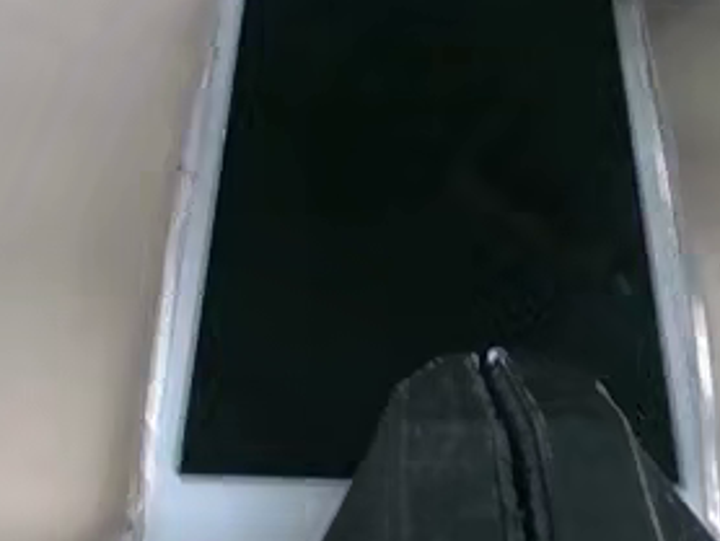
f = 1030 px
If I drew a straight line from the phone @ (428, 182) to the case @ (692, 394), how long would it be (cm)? Approx. 3.9 cm.
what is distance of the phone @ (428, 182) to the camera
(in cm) Approx. 12.3 cm.
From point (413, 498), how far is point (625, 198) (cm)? Approx. 6.6 cm.
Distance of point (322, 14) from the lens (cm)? Approx. 14.1 cm.
